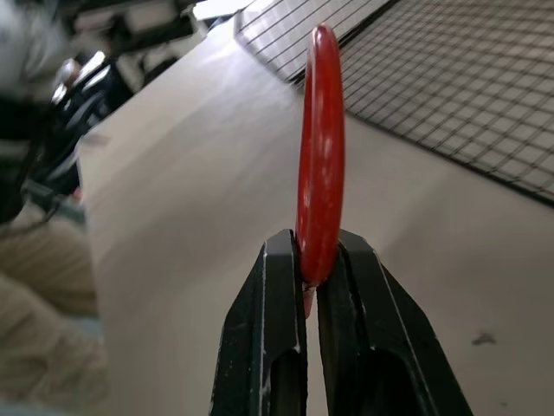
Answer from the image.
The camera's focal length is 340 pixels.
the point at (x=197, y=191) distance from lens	30.9 centimetres
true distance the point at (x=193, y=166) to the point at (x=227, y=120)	6.6 centimetres
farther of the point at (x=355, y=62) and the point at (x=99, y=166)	The point at (x=99, y=166)
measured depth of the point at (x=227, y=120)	36.6 centimetres
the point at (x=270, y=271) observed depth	7.1 centimetres
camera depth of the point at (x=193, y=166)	34.0 centimetres
